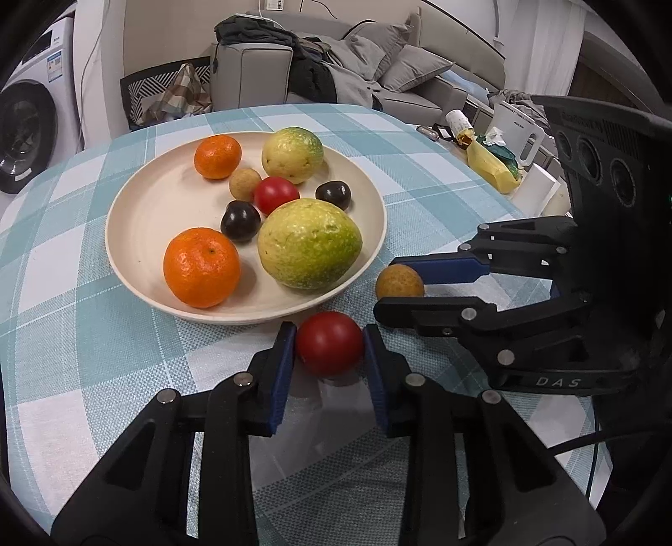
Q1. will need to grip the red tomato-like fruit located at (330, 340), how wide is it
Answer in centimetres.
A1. 2.9 centimetres.

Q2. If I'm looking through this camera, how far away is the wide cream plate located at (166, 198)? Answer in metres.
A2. 0.174 metres.

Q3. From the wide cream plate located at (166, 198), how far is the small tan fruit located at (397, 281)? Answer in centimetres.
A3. 18.2 centimetres.

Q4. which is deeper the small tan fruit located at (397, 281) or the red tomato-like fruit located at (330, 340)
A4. The small tan fruit.

